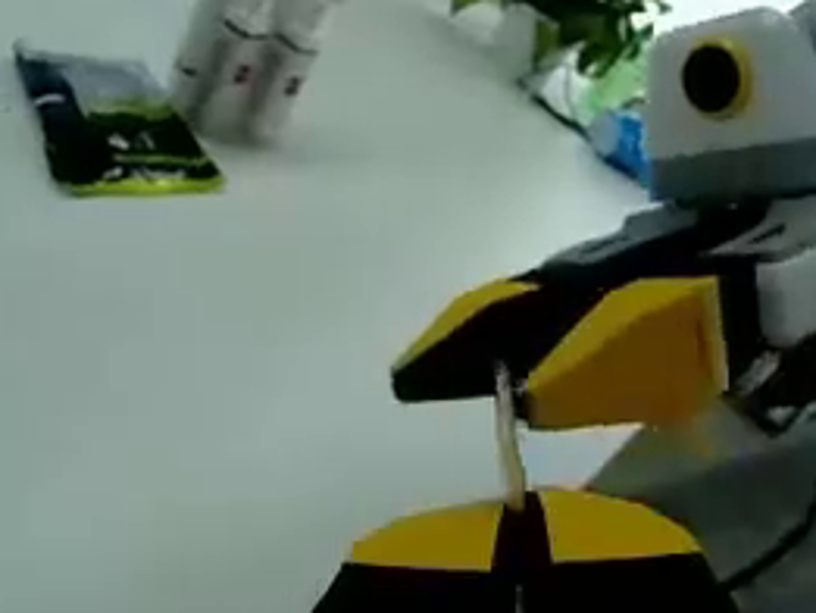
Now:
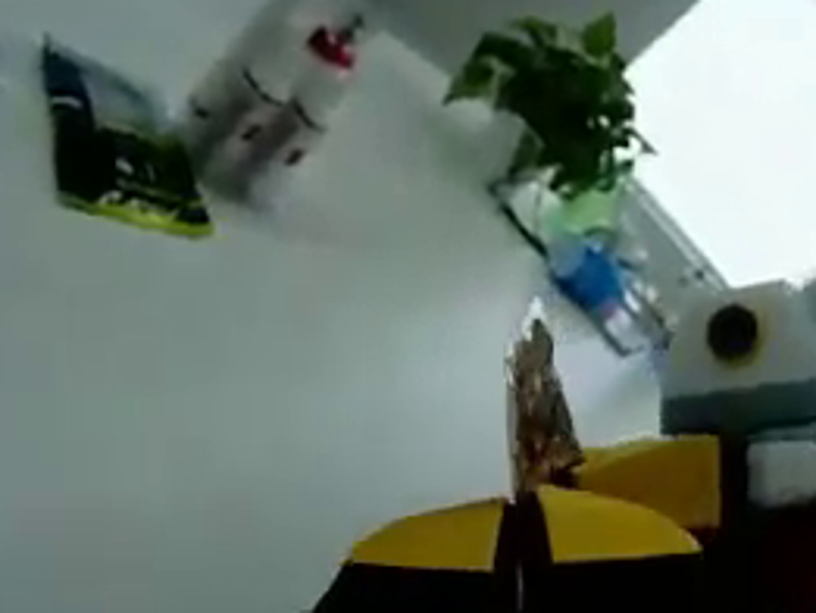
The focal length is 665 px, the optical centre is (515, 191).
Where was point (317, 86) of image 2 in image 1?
[294, 10]
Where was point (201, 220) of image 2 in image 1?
[210, 174]
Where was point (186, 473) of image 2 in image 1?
[233, 430]
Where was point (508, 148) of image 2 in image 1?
[525, 40]
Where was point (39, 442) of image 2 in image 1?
[71, 434]
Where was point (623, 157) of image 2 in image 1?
[642, 22]
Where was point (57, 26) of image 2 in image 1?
[26, 33]
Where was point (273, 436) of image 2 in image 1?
[323, 371]
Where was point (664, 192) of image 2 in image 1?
hidden
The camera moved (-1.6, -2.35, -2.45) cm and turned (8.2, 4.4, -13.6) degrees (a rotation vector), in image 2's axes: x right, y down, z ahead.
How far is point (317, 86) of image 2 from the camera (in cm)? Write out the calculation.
In image 1: (294, 10)
Lens distortion: too large to triangulate
Depth ≈ 45.1 cm
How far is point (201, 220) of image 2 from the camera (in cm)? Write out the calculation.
In image 1: (210, 174)
Lens distortion: too large to triangulate
Depth ≈ 39.0 cm
